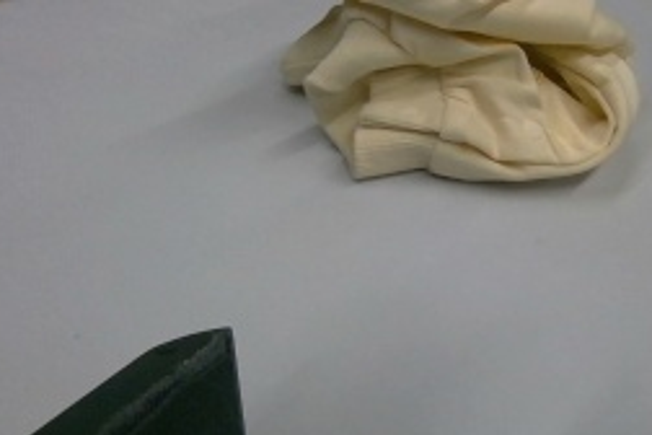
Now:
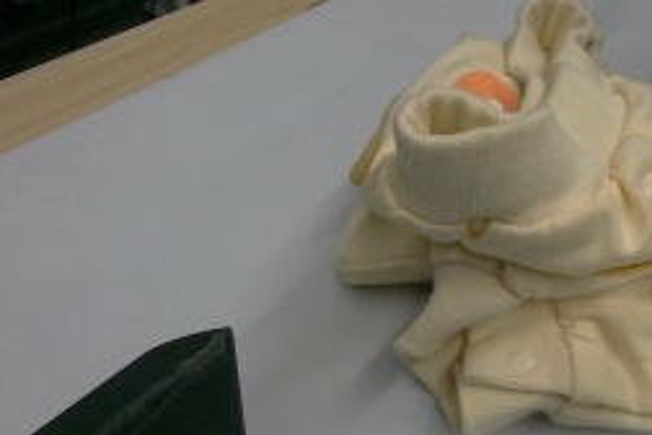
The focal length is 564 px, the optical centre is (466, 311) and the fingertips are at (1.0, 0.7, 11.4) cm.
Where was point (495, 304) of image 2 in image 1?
[385, 52]
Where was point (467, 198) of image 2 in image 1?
out of view
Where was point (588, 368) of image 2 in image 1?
[457, 114]
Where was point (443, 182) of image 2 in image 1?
out of view
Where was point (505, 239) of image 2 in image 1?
out of view
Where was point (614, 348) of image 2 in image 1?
[482, 108]
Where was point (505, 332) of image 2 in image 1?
[399, 93]
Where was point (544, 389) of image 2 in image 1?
[421, 127]
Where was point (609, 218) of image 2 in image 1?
out of view
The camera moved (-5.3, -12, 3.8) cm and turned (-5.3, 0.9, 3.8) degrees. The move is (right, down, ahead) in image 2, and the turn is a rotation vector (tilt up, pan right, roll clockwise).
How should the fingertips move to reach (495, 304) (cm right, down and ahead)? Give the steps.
In image 1: (385, 52)
Lens distortion: small
Corrected for the turn = (385, 52) rotated by (5.3, -0.9, -3.8) degrees = (352, -8)
Parallax in y = -8 − 304 = -312 px
Pixels from centre = -8 − 311 = -319 px
Depth = (focal length × move down − pixels from centre × move ahead) / parallax = (564 × (-12) − (-319) × 3.8) / (-312) = (-6768 − (-1212.2)) / (-312) = -5555.8 / (-312) = 17.8 cm
Right of the camera = (x − centre x) × depth / focal length = (495 − 466) × 17.8 / 564 = 0.9 cm
Down from the camera = (y − centre y) × depth / focal length = (304 − 311) × 17.8 / 564 = -0.2 cm
Offset = (right, down, depth) − fingertips = (0.9, -0.2, 17.8) − (1.0, 0.7, 11.4) = (-0.1, -0.9, 6.4) cm
Would the fingertips close on that exact spot? no
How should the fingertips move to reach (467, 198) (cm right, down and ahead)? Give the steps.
In image 1: out of view, so can't triangulate
Depth by eye ≈ 15.2 cm
Right of the camera = (x − centre x) × depth / focal length = (467 − 466) × 15.2 / 564 = 0.0 cm
Down from the camera = (y − centre y) × depth / focal length = (198 − 311) × 15.2 / 564 = -3.0 cm
Offset = (right, down, depth) − fingertips = (0.0, -3.0, 15.2) − (1.0, 0.7, 11.4) = (-1.0, -3.7, 3.8) cm
Would the fingertips close on that exact spot? no
